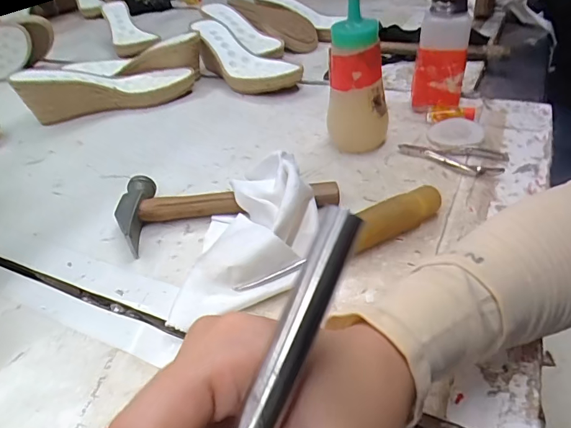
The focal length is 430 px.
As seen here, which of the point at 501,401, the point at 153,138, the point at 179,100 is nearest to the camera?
the point at 501,401

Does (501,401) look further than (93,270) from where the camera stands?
No

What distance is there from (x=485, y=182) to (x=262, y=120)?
10.85 inches

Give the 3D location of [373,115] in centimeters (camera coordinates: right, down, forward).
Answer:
(8.9, -9.9, 43.2)

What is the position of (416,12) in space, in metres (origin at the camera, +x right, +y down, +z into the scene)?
(0.276, -0.423, 0.897)

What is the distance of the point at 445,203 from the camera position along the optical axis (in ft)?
1.238

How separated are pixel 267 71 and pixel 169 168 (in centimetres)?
24.9

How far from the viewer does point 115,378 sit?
0.270 metres

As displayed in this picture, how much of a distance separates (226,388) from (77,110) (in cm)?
57.3

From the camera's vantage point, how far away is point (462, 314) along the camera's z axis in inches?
7.39

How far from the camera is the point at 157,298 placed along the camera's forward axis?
1.056 feet

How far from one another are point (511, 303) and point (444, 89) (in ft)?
1.180

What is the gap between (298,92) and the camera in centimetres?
60.6

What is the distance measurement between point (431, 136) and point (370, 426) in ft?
1.278

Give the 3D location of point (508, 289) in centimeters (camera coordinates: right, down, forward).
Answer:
(10.7, 3.6, 20.5)

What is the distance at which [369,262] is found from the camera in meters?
0.331

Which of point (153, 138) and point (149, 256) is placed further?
point (153, 138)

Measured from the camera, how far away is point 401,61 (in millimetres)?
664

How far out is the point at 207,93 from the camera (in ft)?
2.071

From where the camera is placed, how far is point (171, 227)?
1.264 feet

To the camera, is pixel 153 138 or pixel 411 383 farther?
pixel 153 138

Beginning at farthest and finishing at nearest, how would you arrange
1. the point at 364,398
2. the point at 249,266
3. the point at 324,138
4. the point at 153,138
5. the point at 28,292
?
the point at 153,138 > the point at 324,138 > the point at 28,292 > the point at 249,266 > the point at 364,398

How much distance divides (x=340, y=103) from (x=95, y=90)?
0.360 m
